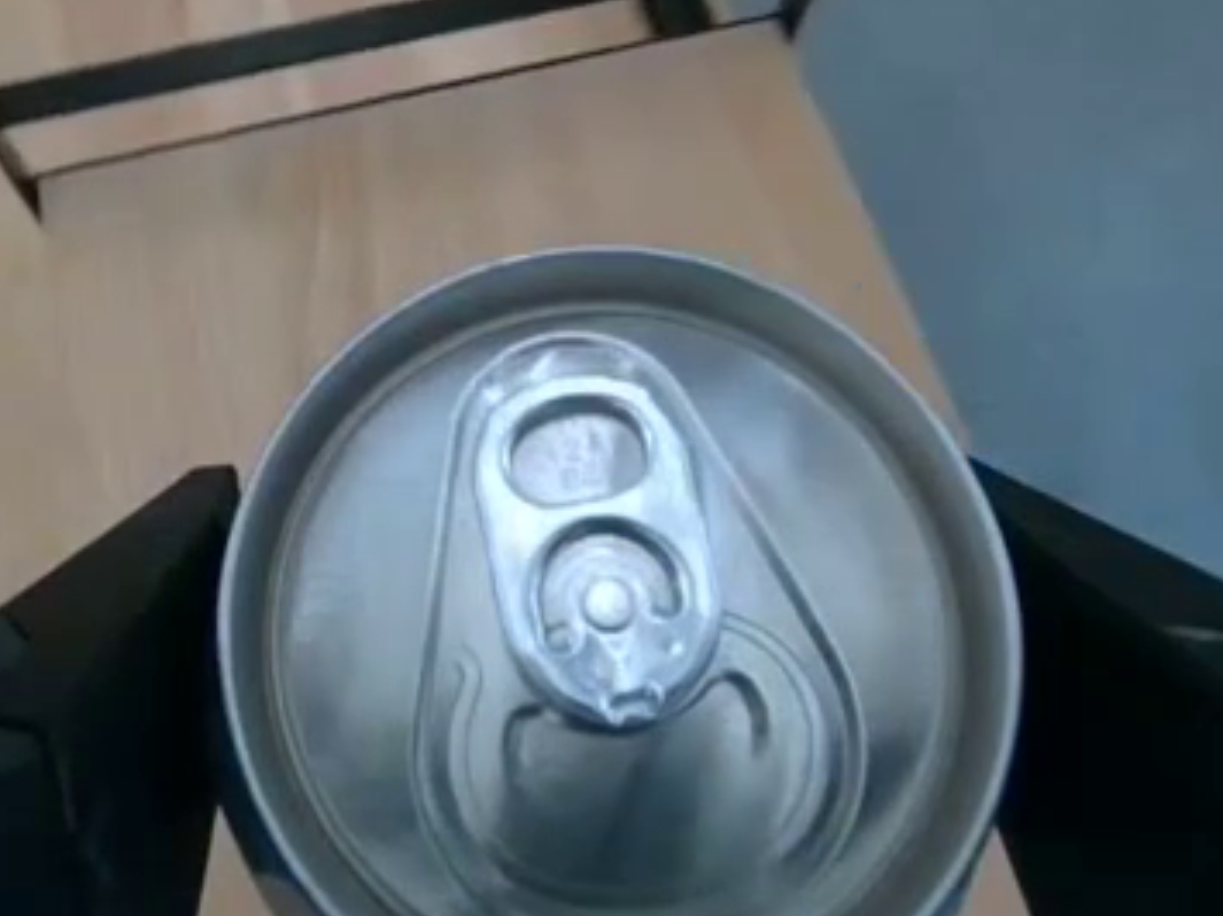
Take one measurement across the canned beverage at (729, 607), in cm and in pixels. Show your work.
Physical size ~ 5.9 cm
Edges: (222, 607), (1014, 607)
Size in the image = 1014 - 222 = 792 px
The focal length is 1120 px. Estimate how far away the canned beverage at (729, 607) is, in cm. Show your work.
Depth = focal length * physical size / size in the image = 1120 * 5.9 / 792 = 8.3 cm
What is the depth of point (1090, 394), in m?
1.31
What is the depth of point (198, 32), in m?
0.47
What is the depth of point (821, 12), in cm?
151.7
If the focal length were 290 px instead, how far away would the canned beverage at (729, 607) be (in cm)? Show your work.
Depth = focal length * physical size / size in the image = 290 * 5.9 / 792 = 2.2 cm
